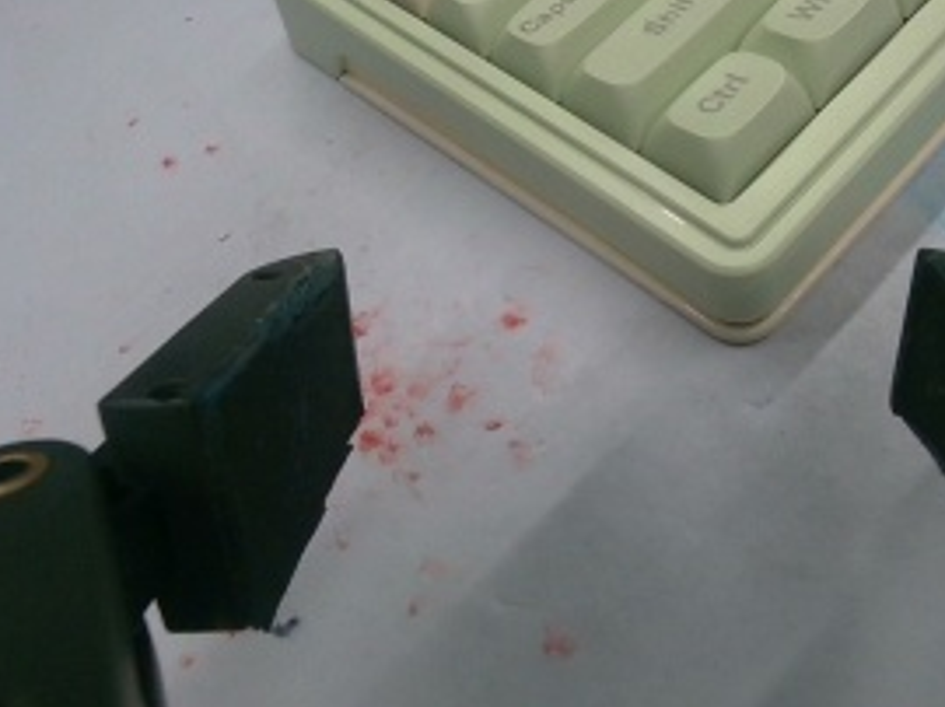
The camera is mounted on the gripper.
Prompt: camera to the keyboard distance pls
Report lengths in centimeters.
Response: About 11.9 centimeters

Prompt: is the Ctrl key at pixel x=726, y=127 over 5 centimeters wide
Answer yes or no.
Response: No

Prompt: Find the depth of the Ctrl key at pixel x=726, y=127. Report lengths in centimeters.
Response: About 11.3 centimeters

